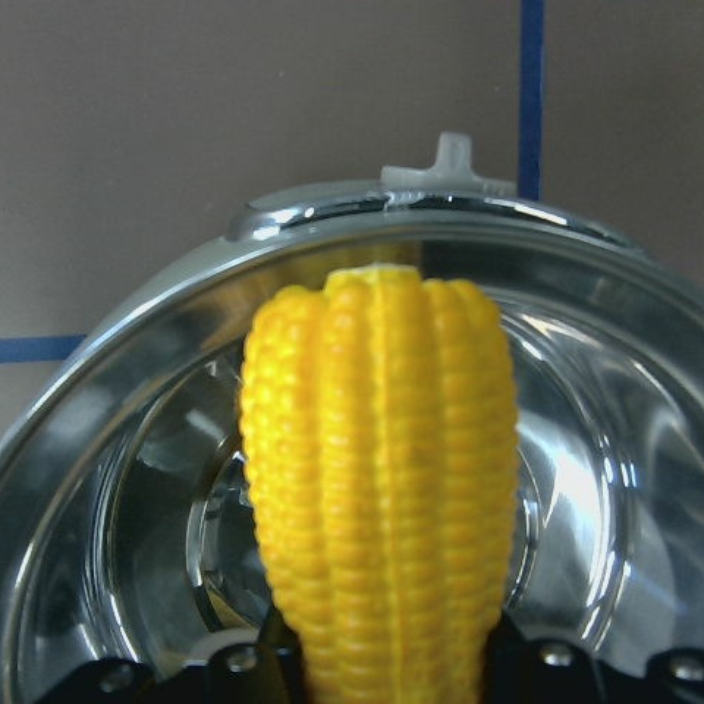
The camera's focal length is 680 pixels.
The forward distance from the fingertips along the approach axis to the pot @ [100, 541] is 58mm.
Relative to where the jaws point in the wrist view, the corn @ [380, 439] is 49mm up.
Measured from the camera, the corn @ [380, 439] is 111mm away.
With respect to the gripper tips, the lateral displacement of the pot @ [100, 541] is 84mm to the left.
